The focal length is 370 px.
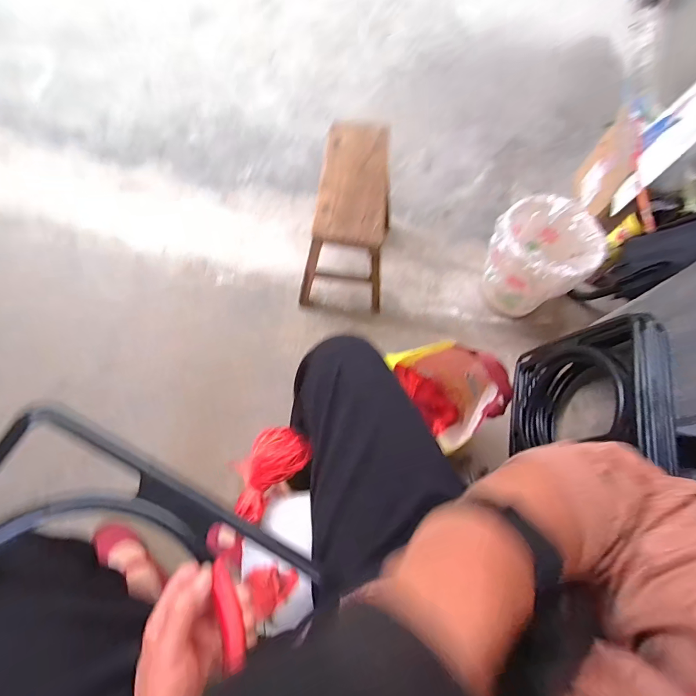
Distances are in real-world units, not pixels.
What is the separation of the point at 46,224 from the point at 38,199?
97mm

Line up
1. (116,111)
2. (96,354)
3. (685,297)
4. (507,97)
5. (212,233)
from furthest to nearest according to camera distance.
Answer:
1. (507,97)
2. (116,111)
3. (212,233)
4. (96,354)
5. (685,297)

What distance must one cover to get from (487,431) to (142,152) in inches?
53.03

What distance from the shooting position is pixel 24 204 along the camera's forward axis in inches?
41.78

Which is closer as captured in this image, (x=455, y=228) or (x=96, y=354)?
(x=96, y=354)

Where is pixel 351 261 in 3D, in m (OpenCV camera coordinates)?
(0.010, -0.240, 1.025)

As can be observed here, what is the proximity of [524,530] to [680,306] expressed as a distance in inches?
25.94

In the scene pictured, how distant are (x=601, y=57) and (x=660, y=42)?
33.3 cm

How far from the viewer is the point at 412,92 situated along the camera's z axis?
1277 mm

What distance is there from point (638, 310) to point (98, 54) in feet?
5.986

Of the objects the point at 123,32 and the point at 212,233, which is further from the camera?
the point at 123,32

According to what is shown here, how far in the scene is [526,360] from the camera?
904 mm

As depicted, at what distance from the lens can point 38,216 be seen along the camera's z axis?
3.459ft

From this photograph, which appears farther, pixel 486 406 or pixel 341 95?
pixel 341 95

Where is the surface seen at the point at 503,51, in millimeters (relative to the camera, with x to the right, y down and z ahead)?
(558, -1067, 1326)

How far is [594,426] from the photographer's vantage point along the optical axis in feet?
2.352

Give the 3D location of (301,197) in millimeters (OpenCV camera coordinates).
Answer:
(-140, -450, 1102)

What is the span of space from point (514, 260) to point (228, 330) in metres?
0.697

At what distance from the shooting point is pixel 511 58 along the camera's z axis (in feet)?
4.305

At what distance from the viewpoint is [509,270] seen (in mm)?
821

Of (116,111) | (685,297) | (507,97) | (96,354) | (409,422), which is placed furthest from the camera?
(507,97)

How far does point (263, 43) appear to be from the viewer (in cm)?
135.1

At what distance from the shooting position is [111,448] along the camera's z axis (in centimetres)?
32.6
